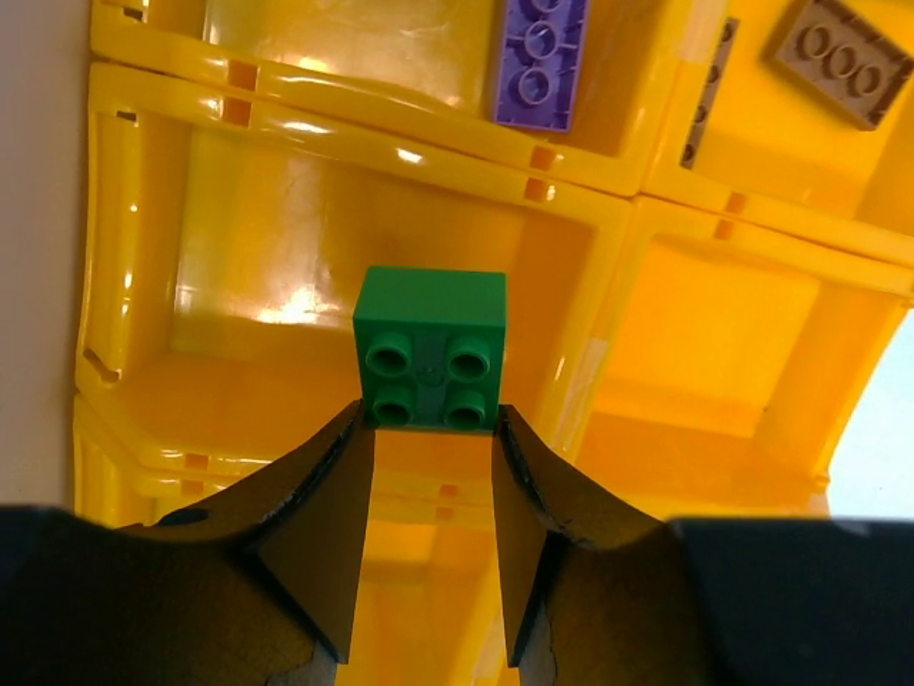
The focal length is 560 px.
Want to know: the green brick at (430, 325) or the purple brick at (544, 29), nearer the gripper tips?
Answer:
The green brick
